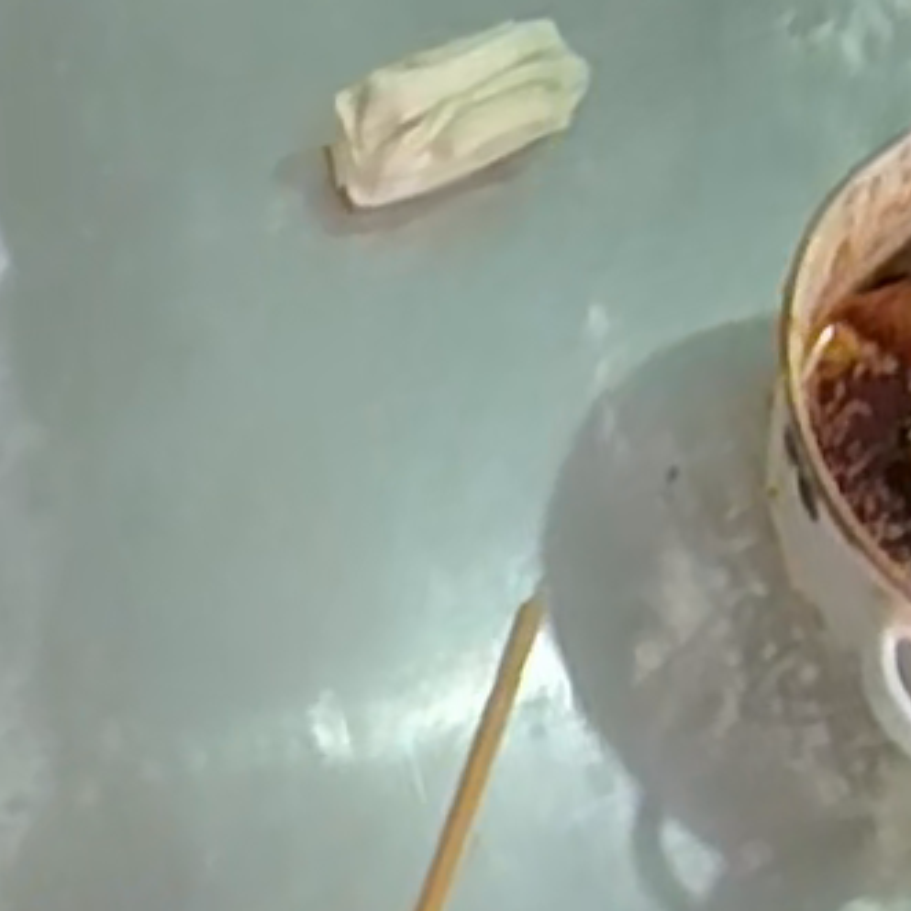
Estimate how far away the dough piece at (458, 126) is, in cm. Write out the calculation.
Opposite edges: (330, 162), (585, 60)
Real span ≈ 10.1 cm
Apparent span = √((585 - 330)² + (162 - 60)²) = 275 px
Focal length ≈ 1690 px
Distance from the camera = focal length × real span / apparent span = 1690 × 10.1 / 275 = 62.1 cm
